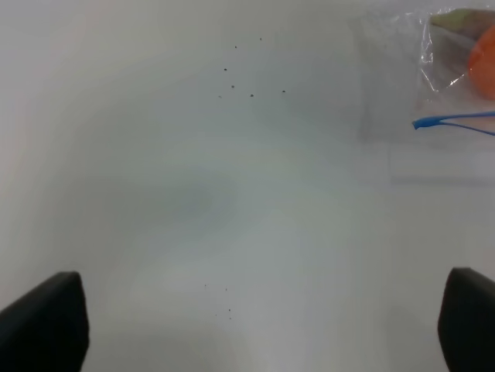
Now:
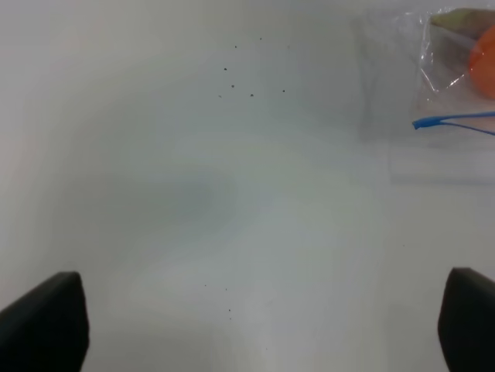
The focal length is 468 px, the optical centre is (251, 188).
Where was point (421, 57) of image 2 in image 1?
[421, 57]
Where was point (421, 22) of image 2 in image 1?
[420, 22]
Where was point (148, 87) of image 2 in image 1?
[147, 87]
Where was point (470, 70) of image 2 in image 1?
[470, 70]
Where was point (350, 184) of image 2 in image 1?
[350, 184]
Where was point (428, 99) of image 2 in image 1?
[427, 99]
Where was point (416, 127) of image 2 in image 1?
[416, 127]
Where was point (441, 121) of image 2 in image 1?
[441, 121]
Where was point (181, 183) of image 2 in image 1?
[181, 183]
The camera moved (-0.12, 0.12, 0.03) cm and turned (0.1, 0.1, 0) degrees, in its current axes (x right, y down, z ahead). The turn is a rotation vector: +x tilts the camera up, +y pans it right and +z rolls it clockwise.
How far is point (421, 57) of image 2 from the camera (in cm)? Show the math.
Match in image 1: (421, 57)
Lens distortion: small
Without the rotation = (421, 57) rotated by (-0.1, -0.1, 0) degrees = (420, 58)
Disparity in x = 420 - 421 = -1 px, too small to triangulate
Estimated depth ~ 51.7 cm
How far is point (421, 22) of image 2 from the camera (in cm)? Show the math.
Match in image 1: (420, 22)
Lens distortion: small
Without the rotation = (420, 22) rotated by (-0.1, -0.1, 0) degrees = (419, 23)
Disparity in x = 419 - 421 = -2 px, too small to triangulate
Estimated depth ~ 54.3 cm
